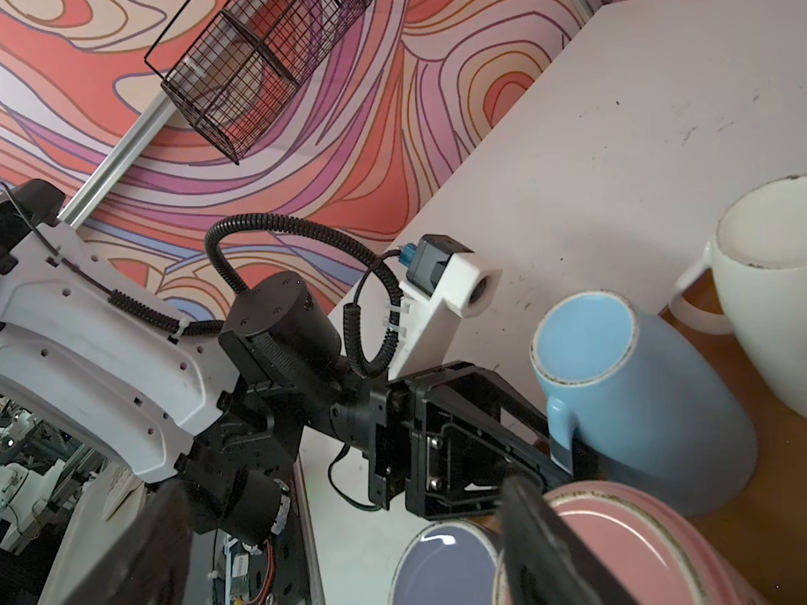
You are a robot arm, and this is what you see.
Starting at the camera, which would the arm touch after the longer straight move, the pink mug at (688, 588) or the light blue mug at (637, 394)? The light blue mug.
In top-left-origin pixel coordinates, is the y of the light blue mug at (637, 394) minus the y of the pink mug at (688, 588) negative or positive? Negative.
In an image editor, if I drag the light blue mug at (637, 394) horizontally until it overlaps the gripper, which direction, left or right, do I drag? Left.
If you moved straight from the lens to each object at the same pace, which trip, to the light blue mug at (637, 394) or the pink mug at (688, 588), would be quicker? The pink mug.
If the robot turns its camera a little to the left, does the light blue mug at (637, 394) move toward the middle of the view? No.
